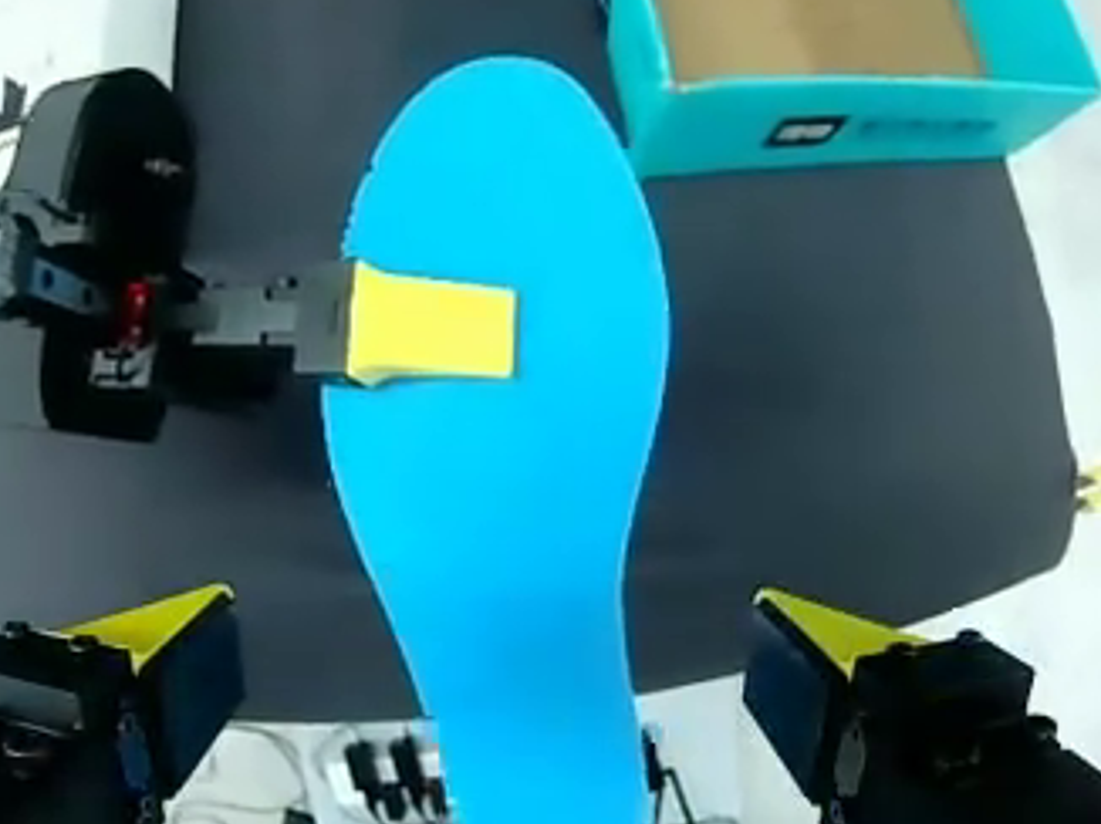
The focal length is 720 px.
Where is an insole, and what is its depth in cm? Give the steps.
Pixel: (488, 491)
Edges: (332, 471), (639, 486)
Span in the image = √((639 − 332)² + (486 − 471)²) = 307 px
True span ≈ 7.6 cm
Depth = focal length × true span / span in the image = 720 × 7.6 / 307 = 17.8 cm
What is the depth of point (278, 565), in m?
0.544
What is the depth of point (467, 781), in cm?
17.9
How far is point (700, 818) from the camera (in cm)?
107.9
